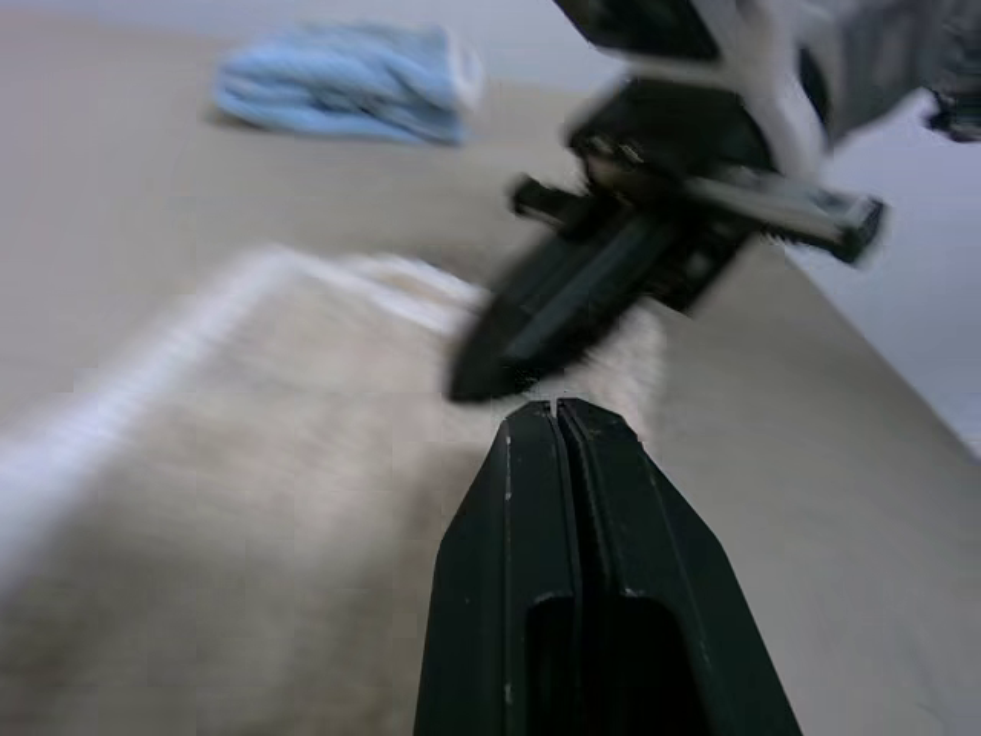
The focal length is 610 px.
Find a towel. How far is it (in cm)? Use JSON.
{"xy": [365, 80], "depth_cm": 34.5}
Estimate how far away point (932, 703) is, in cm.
12.3
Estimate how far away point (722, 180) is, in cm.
14.9
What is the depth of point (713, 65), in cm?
14.8
